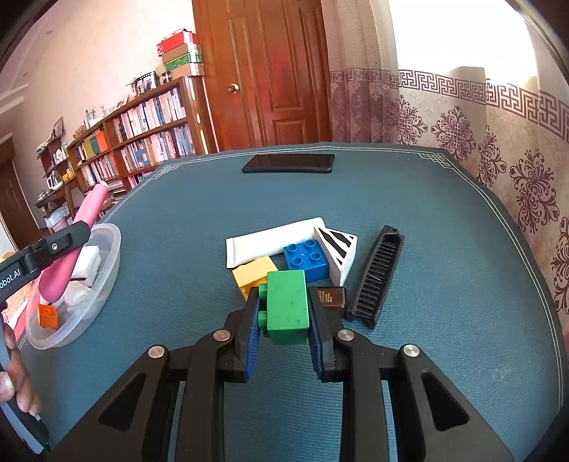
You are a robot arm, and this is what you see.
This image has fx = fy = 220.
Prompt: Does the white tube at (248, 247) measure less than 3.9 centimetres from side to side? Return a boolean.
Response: True

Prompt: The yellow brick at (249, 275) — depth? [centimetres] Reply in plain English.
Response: In this image, the depth of the yellow brick at (249, 275) is roughly 16.1 centimetres.

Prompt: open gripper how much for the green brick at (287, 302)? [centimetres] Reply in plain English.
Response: The green brick at (287, 302) measures 1.9 centimetres across.

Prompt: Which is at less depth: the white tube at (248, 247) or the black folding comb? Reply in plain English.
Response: Between the white tube at (248, 247) and the black folding comb, the lens is nearest to the black folding comb.

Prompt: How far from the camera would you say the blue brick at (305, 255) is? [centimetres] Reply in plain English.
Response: Along the camera's viewing axis, the blue brick at (305, 255) is 18.4 centimetres out.

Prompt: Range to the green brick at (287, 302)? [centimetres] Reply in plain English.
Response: The depth at the green brick at (287, 302) is 9.8 centimetres.

